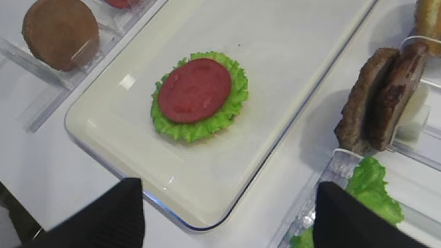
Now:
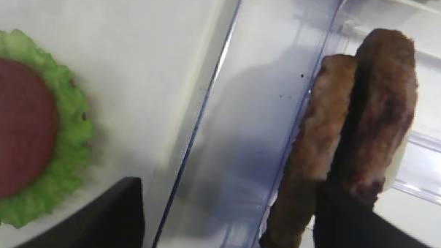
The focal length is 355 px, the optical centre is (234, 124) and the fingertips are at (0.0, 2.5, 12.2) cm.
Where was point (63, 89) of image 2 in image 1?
[238, 78]
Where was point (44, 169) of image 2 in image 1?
[213, 114]
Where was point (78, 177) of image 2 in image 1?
[232, 120]
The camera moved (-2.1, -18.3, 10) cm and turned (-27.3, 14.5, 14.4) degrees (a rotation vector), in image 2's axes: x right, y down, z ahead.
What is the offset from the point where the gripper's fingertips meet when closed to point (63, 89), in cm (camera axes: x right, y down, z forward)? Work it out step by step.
In image 1: (238, 78)
Lens distortion: small
Without the rotation = (238, 78) rotated by (27.3, -14.5, -14.4) degrees = (97, -113)
Parallax in y = -113 - 89 = -202 px
Pixels from centre = -113 - 124 = -237 px
Depth = (focal length × move down - pixels from centre × move ahead) / parallax = (355 × (-18.3) - (-237) × 10) / (-202) = (-6496.5 - (-2370)) / (-202) = -4126.5 / (-202) = 20.4 cm
Right of the camera = (x - centre x) × depth / focal length = (63 - 234) × 20.4 / 355 = -9.8 cm
Down from the camera = (y - centre y) × depth / focal length = (89 - 124) × 20.4 / 355 = -2.0 cm
Offset = (right, down, depth) - fingertips = (-9.8, -2.0, 20.4) - (0.0, 2.5, 12.2) = (-9.8, -4.5, 8.2) cm
Is that point where the fingertips would close? no
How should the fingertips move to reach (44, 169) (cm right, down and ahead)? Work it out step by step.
In image 1: (213, 114)
Lens distortion: small
Without the rotation = (213, 114) rotated by (27.3, -14.5, -14.4) degrees = (82, -57)
Parallax in y = -57 - 169 = -226 px
Pixels from centre = -57 - 124 = -181 px
Depth = (focal length × move down - pixels from centre × move ahead) / parallax = (355 × (-18.3) - (-181) × 10) / (-226) = (-6496.5 - (-1810)) / (-226) = -4686.5 / (-226) = 20.7 cm
Right of the camera = (x - centre x) × depth / focal length = (44 - 234) × 20.7 / 355 = -11.1 cm
Down from the camera = (y - centre y) × depth / focal length = (169 - 124) × 20.7 / 355 = 2.6 cm
Offset = (right, down, depth) - fingertips = (-11.1, 2.6, 20.7) - (0.0, 2.5, 12.2) = (-11.1, 0.1, 8.5) cm
Is that point where the fingertips would close? no
